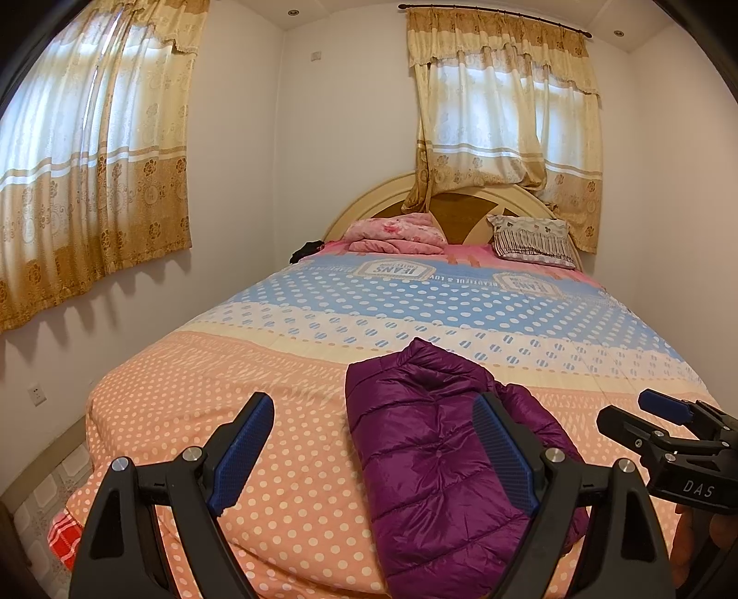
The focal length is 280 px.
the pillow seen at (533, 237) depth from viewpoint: 151.4 cm.
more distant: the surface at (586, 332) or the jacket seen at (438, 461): The surface at (586, 332).
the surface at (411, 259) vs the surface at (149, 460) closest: The surface at (149, 460).
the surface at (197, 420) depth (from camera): 36.1 cm.
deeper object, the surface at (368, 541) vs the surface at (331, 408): The surface at (331, 408).
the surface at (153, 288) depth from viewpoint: 122.5 cm.
